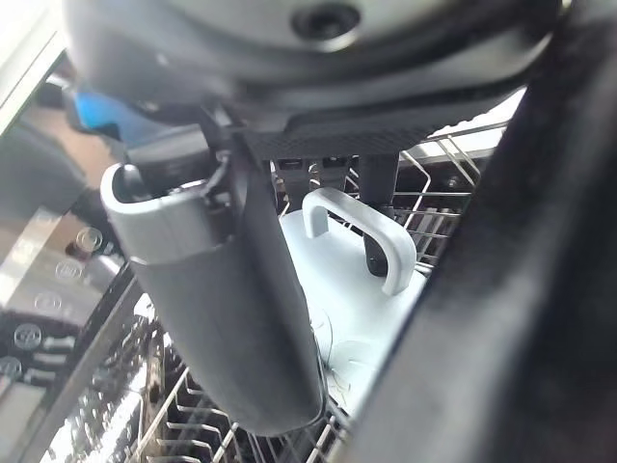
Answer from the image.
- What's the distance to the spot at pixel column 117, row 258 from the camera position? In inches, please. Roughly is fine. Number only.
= 7
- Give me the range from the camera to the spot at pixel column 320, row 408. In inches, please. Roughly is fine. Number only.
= 4
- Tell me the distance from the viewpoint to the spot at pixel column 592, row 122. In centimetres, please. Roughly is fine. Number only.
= 4
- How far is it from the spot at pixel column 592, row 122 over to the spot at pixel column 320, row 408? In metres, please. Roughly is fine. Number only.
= 0.10
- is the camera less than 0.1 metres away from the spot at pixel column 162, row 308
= yes
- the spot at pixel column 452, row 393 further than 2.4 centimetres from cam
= yes
